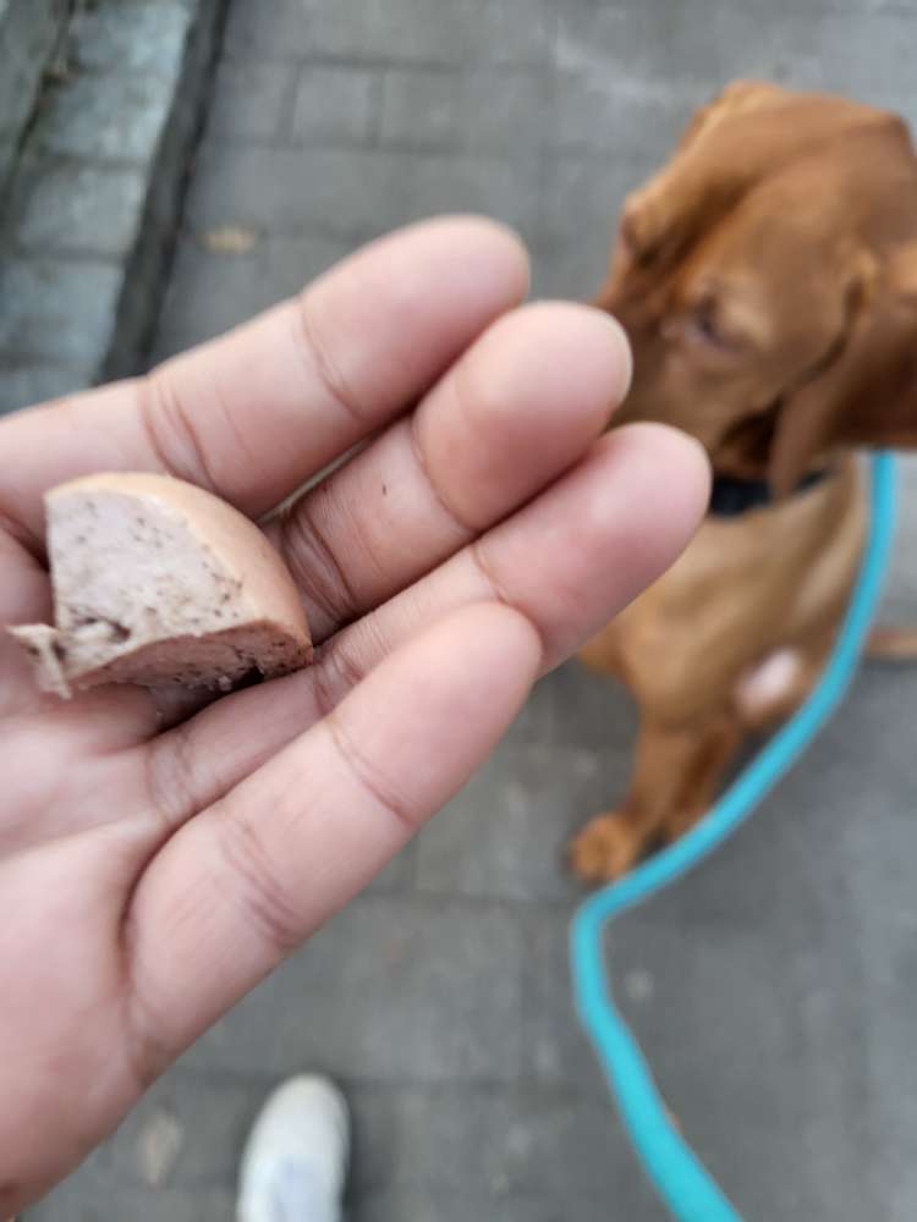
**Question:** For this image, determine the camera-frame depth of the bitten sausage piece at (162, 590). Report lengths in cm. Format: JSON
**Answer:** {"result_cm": 18.4}

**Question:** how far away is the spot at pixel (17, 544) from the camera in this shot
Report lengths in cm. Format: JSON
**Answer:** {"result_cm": 20.1}

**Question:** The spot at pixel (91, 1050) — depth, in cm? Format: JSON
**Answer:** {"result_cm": 17.0}

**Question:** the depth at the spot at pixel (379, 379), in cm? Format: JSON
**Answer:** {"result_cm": 19.8}

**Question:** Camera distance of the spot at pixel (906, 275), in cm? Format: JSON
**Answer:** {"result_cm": 22.3}

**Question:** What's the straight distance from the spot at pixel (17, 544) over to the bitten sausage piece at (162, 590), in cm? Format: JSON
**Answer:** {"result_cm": 3.0}

